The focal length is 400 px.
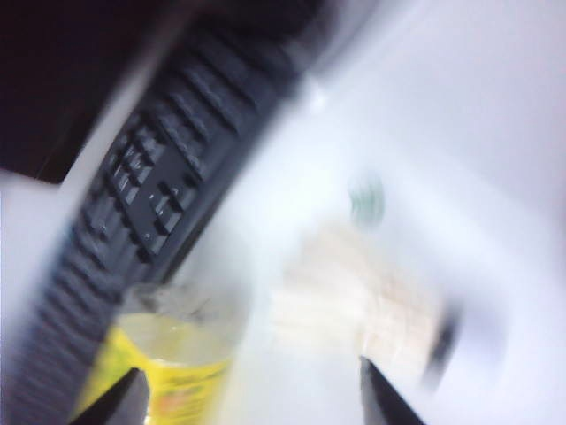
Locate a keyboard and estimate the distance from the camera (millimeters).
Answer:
(150, 195), 276 millimeters

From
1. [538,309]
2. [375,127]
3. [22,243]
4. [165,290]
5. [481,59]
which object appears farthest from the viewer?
[22,243]

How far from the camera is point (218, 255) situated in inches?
10.32

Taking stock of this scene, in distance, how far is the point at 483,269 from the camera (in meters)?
0.163

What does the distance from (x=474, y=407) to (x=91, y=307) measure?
26.5 centimetres

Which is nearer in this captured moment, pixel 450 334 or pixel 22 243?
pixel 450 334

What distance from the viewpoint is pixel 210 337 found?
23.3cm

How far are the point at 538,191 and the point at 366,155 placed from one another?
0.261 feet

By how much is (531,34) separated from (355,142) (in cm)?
8.9

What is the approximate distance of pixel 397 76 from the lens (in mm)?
208

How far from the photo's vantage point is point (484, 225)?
6.55 inches

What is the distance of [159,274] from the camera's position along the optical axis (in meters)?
0.269

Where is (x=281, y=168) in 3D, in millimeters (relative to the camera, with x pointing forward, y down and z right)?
(243, -27, -5)

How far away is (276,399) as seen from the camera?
21.5 centimetres

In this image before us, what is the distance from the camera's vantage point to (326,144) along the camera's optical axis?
22.5 centimetres

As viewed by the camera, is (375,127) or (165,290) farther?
(165,290)

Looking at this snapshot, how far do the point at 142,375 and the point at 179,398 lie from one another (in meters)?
0.135

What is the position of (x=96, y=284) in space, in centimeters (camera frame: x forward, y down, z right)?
(30.2, 5.3, -14.5)
